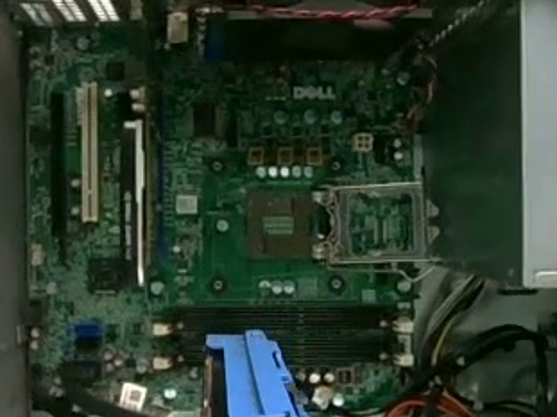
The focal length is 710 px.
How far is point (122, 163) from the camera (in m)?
0.380
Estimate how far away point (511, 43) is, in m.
0.319
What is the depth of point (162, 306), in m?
0.447
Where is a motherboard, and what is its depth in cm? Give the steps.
Location: (210, 194)
Edges: (29, 219), (427, 219)
Size in the image = 427 - 29 = 398 px
Real size ≈ 24.6 cm
Depth = focal length × real size / size in the image = 710 × 24.6 / 398 = 43.9 cm
